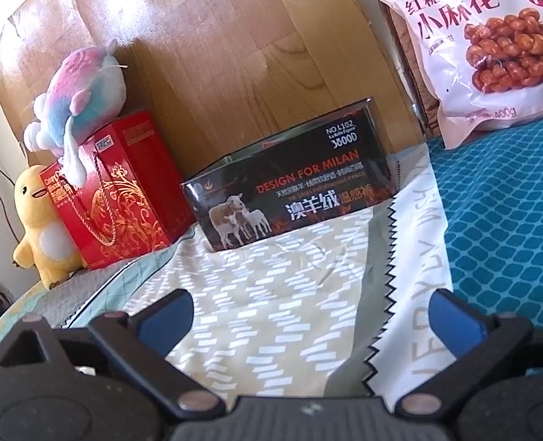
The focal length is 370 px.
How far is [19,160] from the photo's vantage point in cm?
74.0

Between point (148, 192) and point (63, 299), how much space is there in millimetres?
211

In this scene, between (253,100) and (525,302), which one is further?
(253,100)

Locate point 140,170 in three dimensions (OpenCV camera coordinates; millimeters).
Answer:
(-188, -69, 514)

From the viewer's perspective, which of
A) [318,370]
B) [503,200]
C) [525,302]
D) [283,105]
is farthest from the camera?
[283,105]

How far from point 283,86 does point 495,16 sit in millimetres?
292

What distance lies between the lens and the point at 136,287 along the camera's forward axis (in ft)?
1.381

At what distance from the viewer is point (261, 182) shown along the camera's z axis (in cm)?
35.2

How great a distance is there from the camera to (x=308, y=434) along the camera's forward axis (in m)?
0.051

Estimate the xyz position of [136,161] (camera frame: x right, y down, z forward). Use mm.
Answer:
(-193, -81, 509)

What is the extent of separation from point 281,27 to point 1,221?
0.813 meters

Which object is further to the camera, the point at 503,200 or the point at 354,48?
the point at 354,48

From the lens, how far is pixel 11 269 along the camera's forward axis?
0.777 metres

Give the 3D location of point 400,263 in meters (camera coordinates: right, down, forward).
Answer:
(0.076, 0.026, 0.217)

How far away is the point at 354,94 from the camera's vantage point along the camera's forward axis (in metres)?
0.477

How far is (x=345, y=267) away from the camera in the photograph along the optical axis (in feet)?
0.820

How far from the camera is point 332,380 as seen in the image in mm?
152

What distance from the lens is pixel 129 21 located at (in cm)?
50.9

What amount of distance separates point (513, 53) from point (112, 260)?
0.623 metres

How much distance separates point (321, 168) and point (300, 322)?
0.514 feet

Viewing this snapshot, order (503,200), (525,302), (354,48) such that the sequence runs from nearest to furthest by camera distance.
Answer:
(525,302), (503,200), (354,48)

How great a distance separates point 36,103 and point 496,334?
2.332 feet

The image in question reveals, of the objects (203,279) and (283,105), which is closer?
(203,279)
